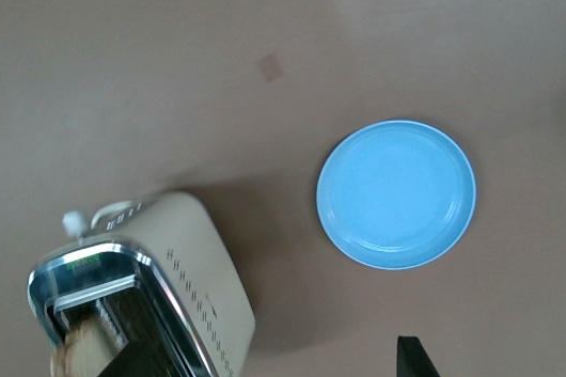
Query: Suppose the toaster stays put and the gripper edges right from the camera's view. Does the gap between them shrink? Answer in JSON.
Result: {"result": "no"}
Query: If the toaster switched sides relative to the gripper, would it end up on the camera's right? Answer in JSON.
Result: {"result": "yes"}
